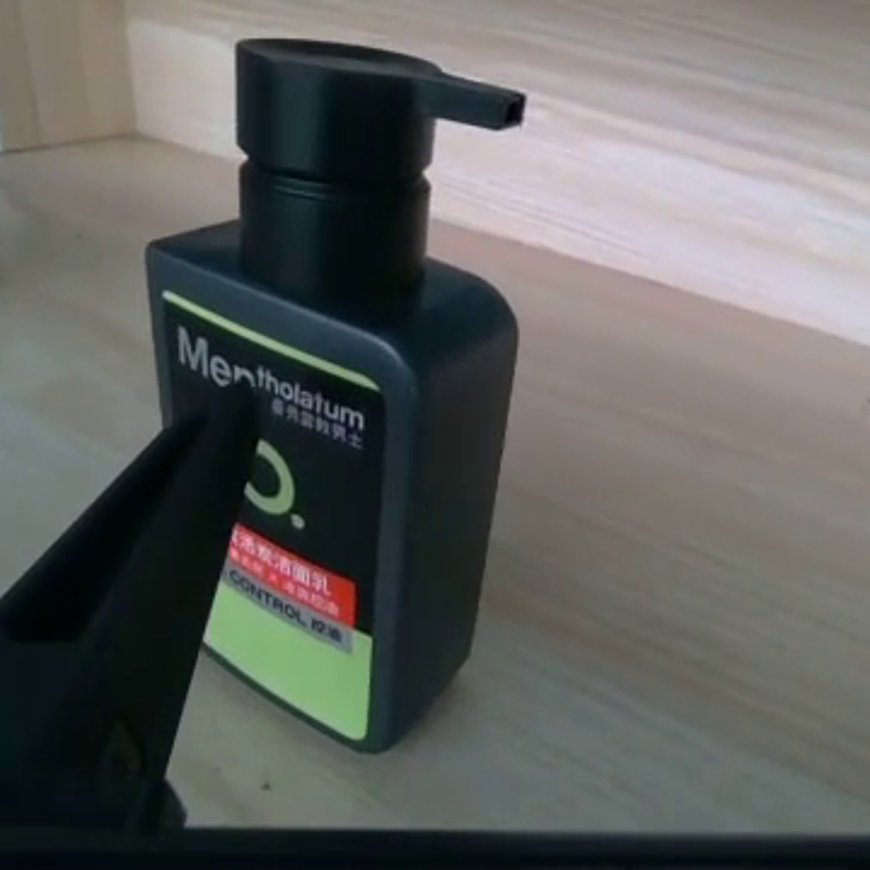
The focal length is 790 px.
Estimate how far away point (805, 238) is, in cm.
41.2
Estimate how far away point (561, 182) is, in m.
0.458
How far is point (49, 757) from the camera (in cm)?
6.6
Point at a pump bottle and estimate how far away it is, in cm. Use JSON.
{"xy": [339, 460], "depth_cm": 13.8}
